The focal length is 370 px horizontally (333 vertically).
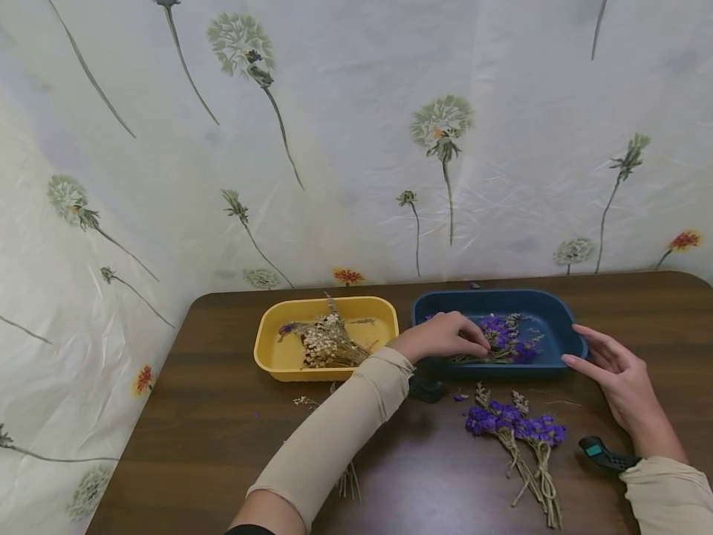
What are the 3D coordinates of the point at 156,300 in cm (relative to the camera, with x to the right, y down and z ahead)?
(-39.5, 7.3, 69.3)

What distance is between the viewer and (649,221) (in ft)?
2.21

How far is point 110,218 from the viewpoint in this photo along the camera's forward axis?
588mm

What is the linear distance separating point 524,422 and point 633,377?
0.497ft

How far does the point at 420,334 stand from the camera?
0.49 meters

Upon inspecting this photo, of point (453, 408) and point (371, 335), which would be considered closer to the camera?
point (453, 408)

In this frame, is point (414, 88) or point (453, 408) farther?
point (453, 408)

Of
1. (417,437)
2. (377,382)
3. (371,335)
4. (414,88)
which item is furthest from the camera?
(371,335)

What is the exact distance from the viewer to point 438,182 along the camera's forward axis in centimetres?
60.4

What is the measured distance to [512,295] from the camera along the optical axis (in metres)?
0.68

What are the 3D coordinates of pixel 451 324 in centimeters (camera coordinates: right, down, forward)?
(12.9, 8.7, 52.2)

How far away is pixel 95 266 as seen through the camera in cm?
55.0

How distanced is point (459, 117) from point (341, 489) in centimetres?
57.8

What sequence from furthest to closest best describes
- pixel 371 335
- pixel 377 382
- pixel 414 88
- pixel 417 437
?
pixel 371 335
pixel 417 437
pixel 414 88
pixel 377 382

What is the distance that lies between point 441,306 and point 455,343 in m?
0.22

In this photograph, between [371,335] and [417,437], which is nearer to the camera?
[417,437]

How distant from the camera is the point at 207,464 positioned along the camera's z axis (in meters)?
0.54

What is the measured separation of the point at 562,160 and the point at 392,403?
17.97 inches

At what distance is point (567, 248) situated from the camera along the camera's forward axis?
0.72 m

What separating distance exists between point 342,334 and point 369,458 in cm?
20.4

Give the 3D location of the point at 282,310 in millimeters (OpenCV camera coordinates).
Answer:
(-142, 91, 692)

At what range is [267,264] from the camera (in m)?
0.74

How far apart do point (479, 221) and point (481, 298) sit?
0.529ft
